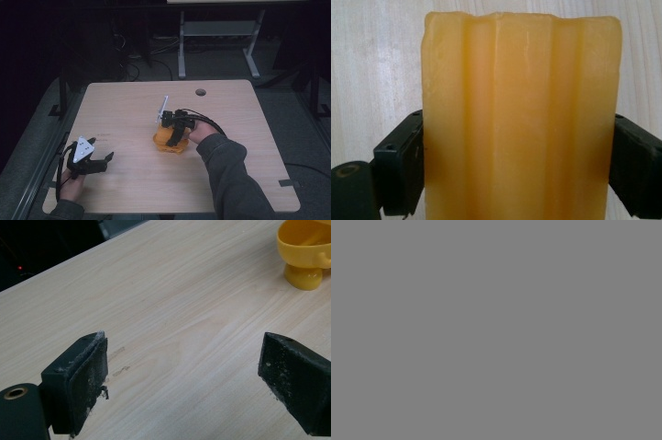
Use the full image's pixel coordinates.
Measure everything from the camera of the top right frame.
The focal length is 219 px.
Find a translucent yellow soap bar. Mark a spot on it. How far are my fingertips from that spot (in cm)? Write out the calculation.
Where the fingertips would meet: at (508, 121), depth ≈ 11.2 cm
Translucent yellow soap bar: at (520, 115), depth ≈ 7.3 cm
Forward = object depth - fingertip depth = 7.3 - 11.2 = -3.9 cm
Right of the fingertips ≈ 0.1 cm
Down from the fingertips ≈ -0.5 cm
Straight-line distance = √(forward² + right² + down²) = √((-3.9)² + 0.1² + (-0.5)²) = 3.9 cm
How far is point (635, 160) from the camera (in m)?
0.070
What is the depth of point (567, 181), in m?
0.077
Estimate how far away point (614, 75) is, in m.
0.074
